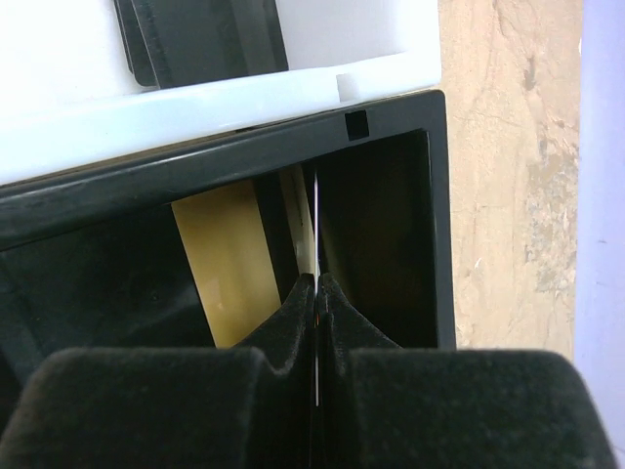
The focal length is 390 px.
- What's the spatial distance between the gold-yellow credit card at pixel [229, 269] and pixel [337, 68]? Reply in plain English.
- I get 101 millimeters.
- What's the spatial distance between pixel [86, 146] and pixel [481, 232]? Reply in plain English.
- I get 257 millimeters.
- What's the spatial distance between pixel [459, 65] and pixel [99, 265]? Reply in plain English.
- I get 215 millimeters.
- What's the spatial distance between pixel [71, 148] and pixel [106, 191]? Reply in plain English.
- I get 9 millimeters.
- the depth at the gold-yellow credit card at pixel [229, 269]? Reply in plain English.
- About 166 millimeters from the camera.
